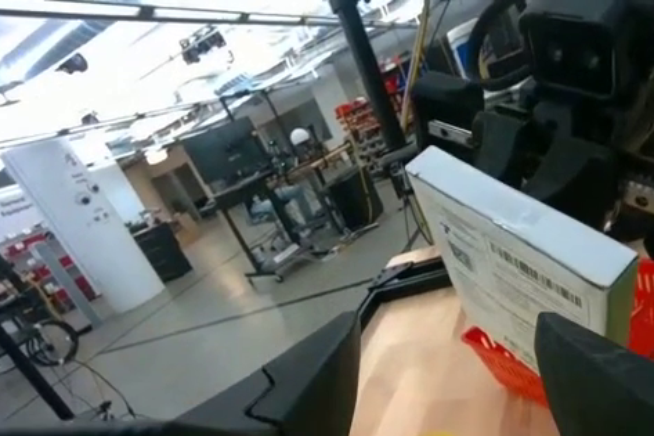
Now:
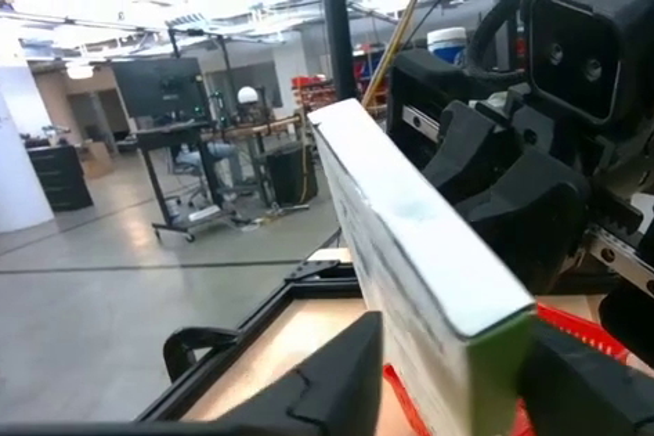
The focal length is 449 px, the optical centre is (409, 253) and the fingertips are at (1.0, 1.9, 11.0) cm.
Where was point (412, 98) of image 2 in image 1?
[435, 115]
